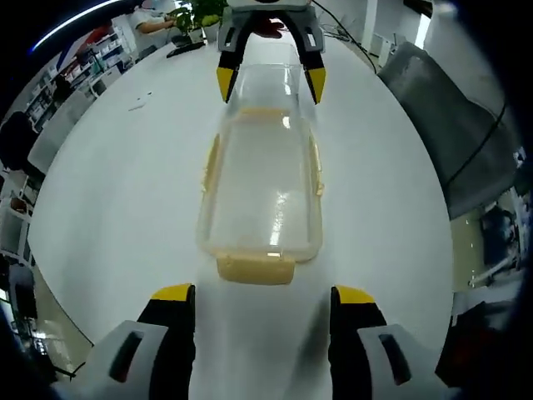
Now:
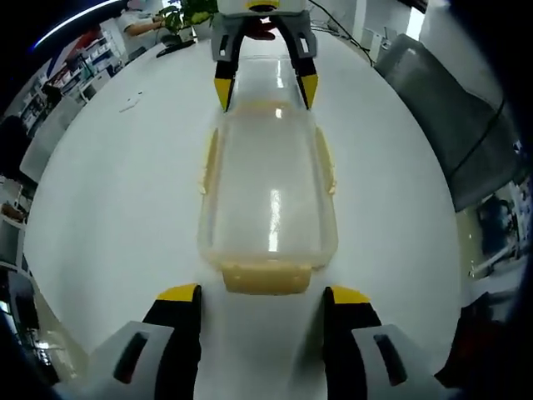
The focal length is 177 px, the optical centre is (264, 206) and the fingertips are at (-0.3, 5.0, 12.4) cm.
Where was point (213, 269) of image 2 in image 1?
[211, 261]
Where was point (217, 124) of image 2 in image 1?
[220, 129]
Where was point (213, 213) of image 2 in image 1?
[212, 210]
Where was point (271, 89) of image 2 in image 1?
[274, 95]
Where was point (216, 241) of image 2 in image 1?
[213, 235]
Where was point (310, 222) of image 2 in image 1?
[299, 221]
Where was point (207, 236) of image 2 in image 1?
[205, 230]
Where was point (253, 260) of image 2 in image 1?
[247, 253]
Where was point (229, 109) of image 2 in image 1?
[230, 108]
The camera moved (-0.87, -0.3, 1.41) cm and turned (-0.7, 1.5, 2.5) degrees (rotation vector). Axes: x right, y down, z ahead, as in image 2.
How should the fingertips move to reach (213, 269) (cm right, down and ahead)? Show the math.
Match in image 1: (211, 261)
Lens distortion: small
Corrected for the turn = (211, 261) rotated by (0.7, -1.5, -2.5) degrees = (209, 261)
Disparity in y = 261 − 269 = -8 px, too small to triangulate
Depth by eye ≈ 13.2 cm
Right of the camera ≈ -4.1 cm
Down from the camera ≈ 5.1 cm
Offset = (right, down, depth) − fingertips = (-4.1, 5.1, 13.2) − (-0.3, 5.0, 12.4) = (-3.8, 0.1, 0.8) cm
Between the fingers? maybe
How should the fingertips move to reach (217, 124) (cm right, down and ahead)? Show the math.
Match in image 1: (220, 129)
Lens distortion: small
Corrected for the turn = (220, 129) rotated by (0.7, -1.5, -2.5) degrees = (211, 128)
Disparity in x = 211 − 217 = -6 px, too small to triangulate
Depth by eye ≈ 19.5 cm
Right of the camera ≈ -5.7 cm
Down from the camera ≈ -10.1 cm
Offset = (right, down, depth) − fingertips = (-5.7, -10.1, 19.5) − (-0.3, 5.0, 12.4) = (-5.4, -15.1, 7.1) cm
Between the fingers? no
